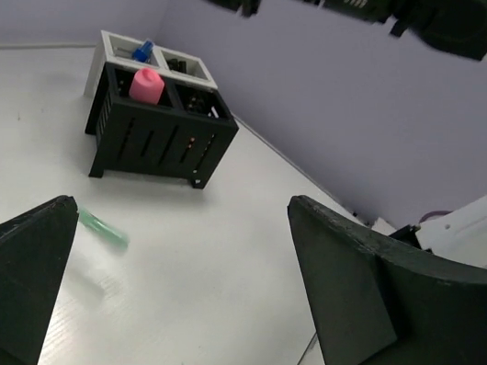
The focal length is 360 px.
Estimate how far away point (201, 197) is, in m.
0.580
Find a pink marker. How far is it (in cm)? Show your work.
Position in the image: (147, 88)
Opposite edges: (142, 101), (153, 71)
Span in pixels = sqrt((153 - 142)**2 + (101 - 71)**2) = 32 px
Actual span ~ 4.3 cm
Distance from the camera = focal length * actual span / span in pixels = 360 * 4.3 / 32 = 48.4 cm
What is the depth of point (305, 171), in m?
0.842
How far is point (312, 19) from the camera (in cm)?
74.5
